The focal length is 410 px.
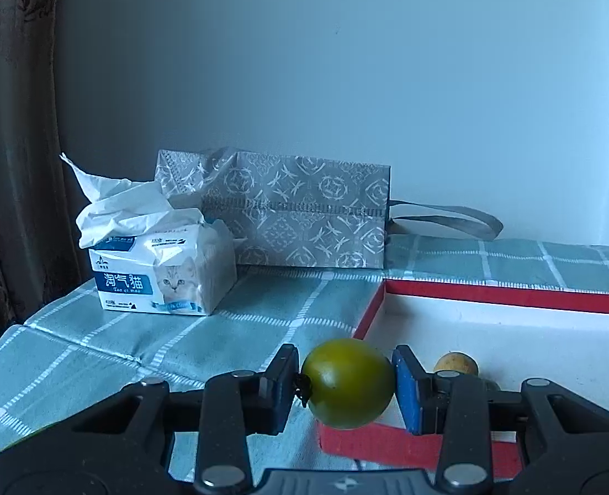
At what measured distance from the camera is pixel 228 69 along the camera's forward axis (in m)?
0.755

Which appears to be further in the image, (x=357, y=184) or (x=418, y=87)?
(x=418, y=87)

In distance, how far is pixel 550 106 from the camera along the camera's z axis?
0.600m

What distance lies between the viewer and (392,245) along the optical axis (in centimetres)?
54.6

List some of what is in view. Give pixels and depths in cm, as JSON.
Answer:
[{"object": "round green fruit", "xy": [350, 382], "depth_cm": 12.4}, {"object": "tissue pack", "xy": [165, 276], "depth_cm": 37.3}, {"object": "red tray", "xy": [515, 295], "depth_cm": 33.1}, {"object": "grey gift bag", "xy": [295, 212], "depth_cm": 48.0}]

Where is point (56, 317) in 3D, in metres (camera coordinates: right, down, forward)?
(-0.271, 0.073, 0.386)

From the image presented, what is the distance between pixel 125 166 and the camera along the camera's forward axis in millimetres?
891

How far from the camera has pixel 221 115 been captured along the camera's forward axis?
78.9 cm

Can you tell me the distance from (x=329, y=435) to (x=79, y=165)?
97.6 cm

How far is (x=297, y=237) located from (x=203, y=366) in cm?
20.7

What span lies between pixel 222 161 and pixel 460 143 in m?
0.423

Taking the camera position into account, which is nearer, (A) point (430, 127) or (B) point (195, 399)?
(B) point (195, 399)

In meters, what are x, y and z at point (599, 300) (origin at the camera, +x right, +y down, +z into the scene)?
(0.265, 0.047, 0.302)

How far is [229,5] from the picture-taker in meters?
0.714

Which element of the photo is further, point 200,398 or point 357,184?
point 357,184

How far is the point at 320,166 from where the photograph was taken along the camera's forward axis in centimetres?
45.4

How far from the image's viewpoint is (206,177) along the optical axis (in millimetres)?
480

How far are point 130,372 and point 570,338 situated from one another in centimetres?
36.9
